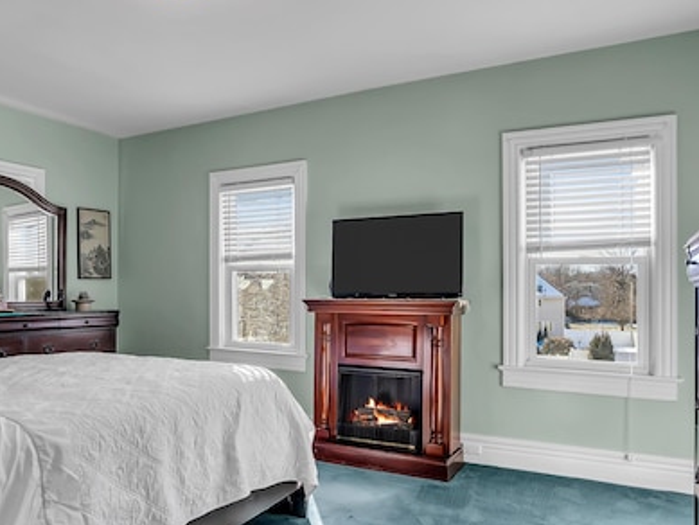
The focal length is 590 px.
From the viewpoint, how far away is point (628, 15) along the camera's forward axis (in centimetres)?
340

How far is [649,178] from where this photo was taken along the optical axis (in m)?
3.68

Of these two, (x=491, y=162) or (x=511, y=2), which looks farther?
(x=491, y=162)

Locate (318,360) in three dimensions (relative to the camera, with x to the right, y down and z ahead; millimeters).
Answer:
(-223, 702, 4209)

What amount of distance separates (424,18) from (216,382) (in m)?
2.28

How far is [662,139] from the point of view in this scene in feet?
11.9

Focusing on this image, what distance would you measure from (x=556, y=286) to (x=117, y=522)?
2.97m

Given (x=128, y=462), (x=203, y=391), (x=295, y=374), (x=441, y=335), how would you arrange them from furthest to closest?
(x=295, y=374)
(x=441, y=335)
(x=203, y=391)
(x=128, y=462)

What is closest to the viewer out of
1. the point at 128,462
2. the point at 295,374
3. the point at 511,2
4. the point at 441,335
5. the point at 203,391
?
the point at 128,462

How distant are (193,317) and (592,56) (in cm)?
372

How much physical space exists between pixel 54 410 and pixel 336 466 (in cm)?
232

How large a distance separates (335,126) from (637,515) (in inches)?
128

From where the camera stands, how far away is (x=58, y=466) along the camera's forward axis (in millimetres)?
1816

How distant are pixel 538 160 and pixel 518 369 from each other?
4.51 ft

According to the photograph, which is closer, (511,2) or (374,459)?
(511,2)

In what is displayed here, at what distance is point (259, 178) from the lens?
4.97m

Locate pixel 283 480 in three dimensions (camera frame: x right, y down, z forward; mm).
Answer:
(-323, 1056, 2817)

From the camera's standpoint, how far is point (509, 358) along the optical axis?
3.96 metres

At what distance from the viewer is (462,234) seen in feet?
13.5

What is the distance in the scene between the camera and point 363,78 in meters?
4.30

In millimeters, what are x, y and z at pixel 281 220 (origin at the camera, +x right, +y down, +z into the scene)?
(-573, -347, 4930)

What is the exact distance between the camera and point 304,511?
301cm

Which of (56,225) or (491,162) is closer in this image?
(491,162)
